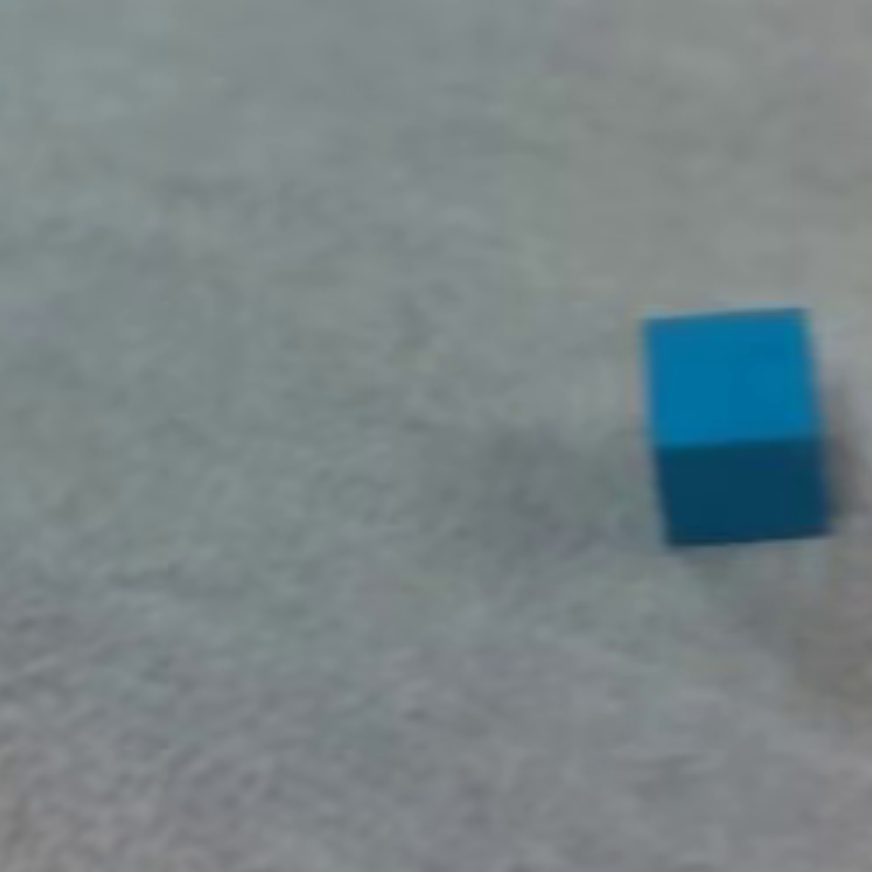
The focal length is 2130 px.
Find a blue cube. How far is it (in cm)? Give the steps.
Location: (737, 446)
Opposite edges: (727, 312), (746, 542)
Size in the image = sqrt((746 - 727)^2 + (542 - 312)^2) = 231 px
Real size: about 5.5 cm
Depth = focal length * real size / size in the image = 2130 * 5.5 / 231 = 50.7 cm
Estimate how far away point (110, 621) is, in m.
0.53
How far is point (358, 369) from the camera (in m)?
0.57
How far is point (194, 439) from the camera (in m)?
0.56
